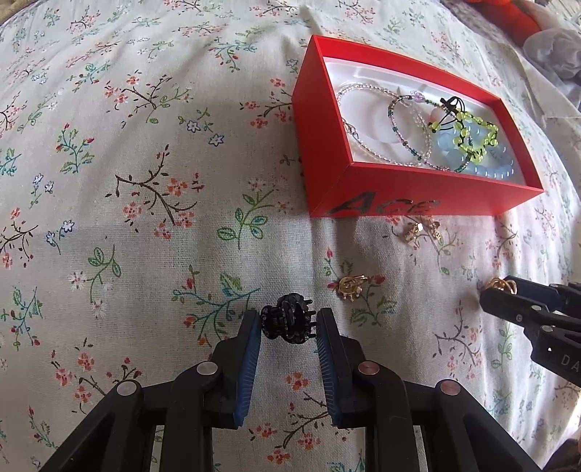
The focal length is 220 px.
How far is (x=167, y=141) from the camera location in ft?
0.471

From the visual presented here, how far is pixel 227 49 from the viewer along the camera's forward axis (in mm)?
173

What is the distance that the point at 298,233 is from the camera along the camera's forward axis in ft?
0.497

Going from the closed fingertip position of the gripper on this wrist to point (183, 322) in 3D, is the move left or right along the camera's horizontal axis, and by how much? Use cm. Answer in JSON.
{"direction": "left", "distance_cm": 5.5}

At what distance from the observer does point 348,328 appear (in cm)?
14.4

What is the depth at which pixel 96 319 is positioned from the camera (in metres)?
0.113

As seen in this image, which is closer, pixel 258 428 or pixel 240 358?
pixel 240 358

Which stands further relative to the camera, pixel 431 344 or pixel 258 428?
pixel 431 344

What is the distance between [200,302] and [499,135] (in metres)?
0.255

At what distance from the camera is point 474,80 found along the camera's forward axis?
0.273m

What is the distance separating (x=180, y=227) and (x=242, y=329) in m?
0.068

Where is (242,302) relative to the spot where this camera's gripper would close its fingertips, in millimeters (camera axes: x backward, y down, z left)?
(-3, -5, 25)

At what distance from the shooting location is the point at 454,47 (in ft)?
0.903

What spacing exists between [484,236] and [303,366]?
17.4 cm

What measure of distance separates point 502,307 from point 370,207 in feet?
0.384

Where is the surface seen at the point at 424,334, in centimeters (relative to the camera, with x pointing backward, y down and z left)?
(-13.8, 5.3, -7.9)

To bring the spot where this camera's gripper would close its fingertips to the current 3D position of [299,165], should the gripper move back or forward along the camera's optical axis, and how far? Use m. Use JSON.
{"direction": "forward", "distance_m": 0.034}

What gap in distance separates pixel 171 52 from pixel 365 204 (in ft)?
0.682

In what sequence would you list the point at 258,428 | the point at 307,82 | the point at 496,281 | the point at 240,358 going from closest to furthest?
1. the point at 240,358
2. the point at 258,428
3. the point at 307,82
4. the point at 496,281

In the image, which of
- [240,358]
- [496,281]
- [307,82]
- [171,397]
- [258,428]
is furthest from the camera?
[496,281]

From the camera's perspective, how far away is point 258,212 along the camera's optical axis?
0.486 feet

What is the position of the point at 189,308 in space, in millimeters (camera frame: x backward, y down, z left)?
(-128, 33, 53)

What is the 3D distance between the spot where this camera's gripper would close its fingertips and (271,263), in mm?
30

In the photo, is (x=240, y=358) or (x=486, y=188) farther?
(x=486, y=188)

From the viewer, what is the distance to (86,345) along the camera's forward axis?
0.353ft

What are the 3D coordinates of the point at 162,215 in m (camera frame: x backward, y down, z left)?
(-0.133, -0.016, 0.071)

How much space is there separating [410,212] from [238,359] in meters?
0.135
